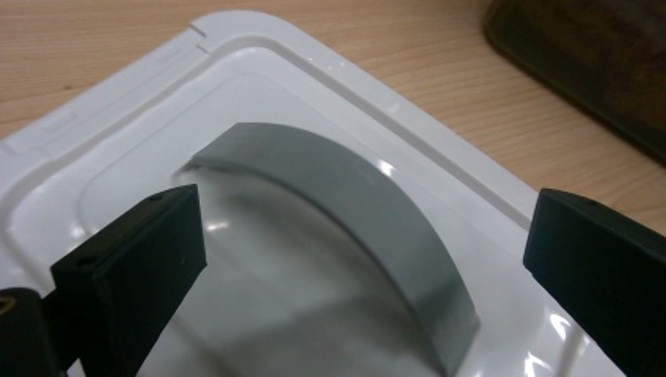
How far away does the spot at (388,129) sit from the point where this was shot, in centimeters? 16.9
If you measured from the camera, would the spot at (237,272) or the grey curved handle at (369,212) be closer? grey curved handle at (369,212)
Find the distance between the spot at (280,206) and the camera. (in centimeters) 14.1
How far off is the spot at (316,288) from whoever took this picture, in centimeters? 13.2
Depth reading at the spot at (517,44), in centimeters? 19.9
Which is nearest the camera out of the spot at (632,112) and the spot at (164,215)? spot at (164,215)
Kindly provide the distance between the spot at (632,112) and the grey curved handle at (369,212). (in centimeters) 17.7
